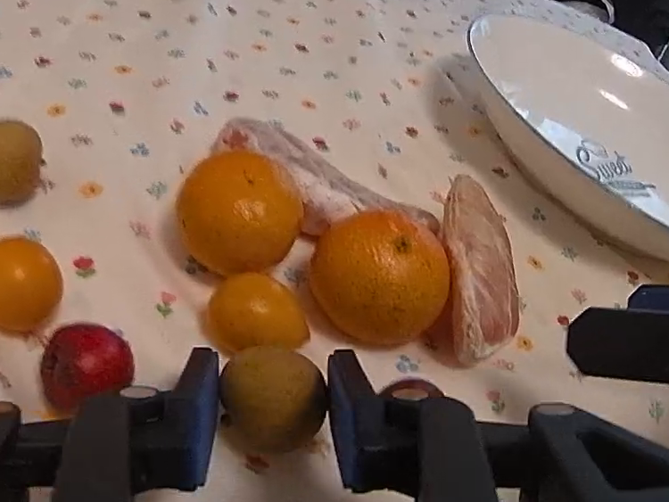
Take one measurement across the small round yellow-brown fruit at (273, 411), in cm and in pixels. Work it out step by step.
Physical size ~ 2.4 cm
Endpoints: (273, 347), (273, 452)
Apparent size = 452 - 347 = 105 px
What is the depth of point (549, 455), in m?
0.080
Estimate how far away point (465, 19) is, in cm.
45.9
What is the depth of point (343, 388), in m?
0.123
